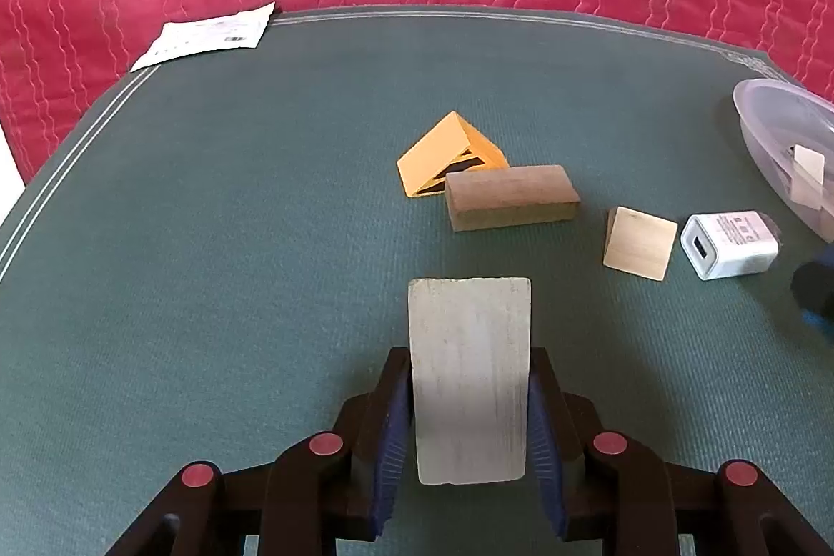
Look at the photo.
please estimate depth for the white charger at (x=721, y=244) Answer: around 17.6 cm
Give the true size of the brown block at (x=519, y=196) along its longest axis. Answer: around 6.0 cm
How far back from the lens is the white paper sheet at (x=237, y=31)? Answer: around 35.8 cm
